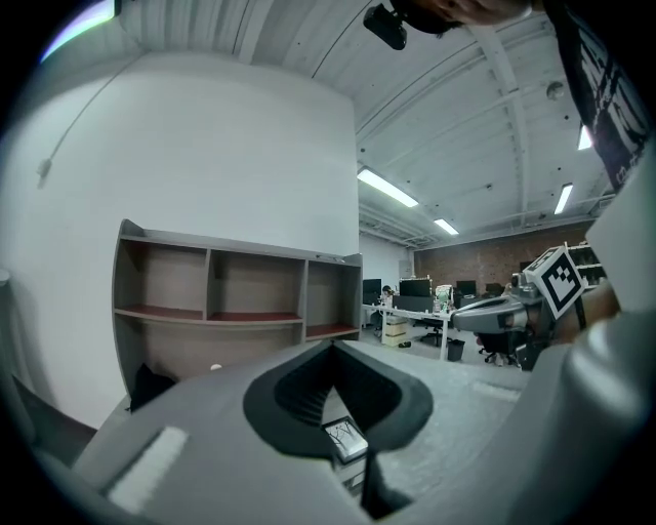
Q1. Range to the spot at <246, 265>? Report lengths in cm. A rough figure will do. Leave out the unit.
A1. 54

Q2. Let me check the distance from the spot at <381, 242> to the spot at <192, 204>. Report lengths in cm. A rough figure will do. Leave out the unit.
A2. 479

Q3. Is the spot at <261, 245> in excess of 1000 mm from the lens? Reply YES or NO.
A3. NO

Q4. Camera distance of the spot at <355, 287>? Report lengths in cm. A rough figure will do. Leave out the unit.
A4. 67

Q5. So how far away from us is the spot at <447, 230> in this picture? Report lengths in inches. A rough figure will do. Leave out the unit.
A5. 126

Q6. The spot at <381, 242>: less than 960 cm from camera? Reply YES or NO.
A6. YES

